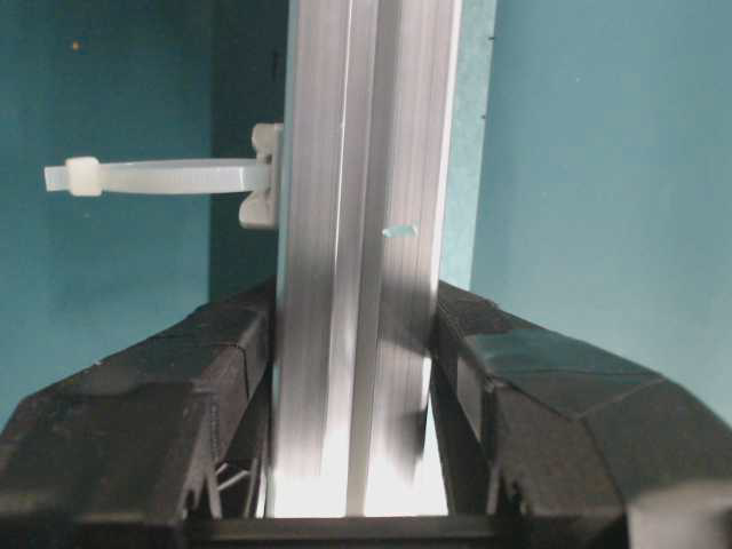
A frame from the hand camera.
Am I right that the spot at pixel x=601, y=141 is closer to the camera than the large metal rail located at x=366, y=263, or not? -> No.
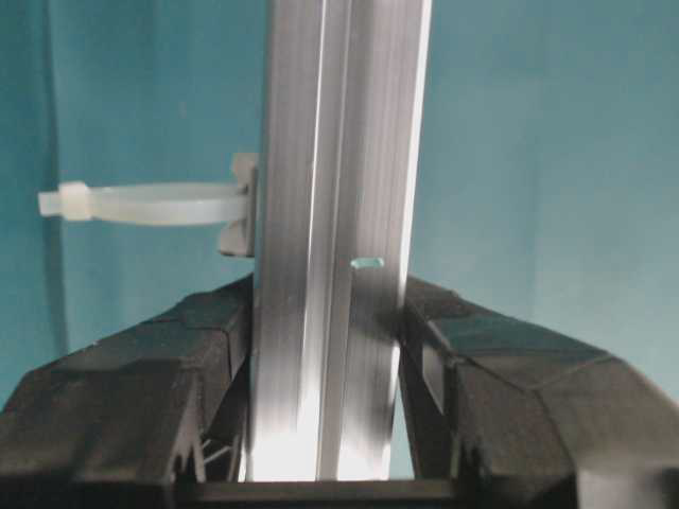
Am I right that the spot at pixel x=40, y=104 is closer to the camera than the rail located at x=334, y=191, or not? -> No.
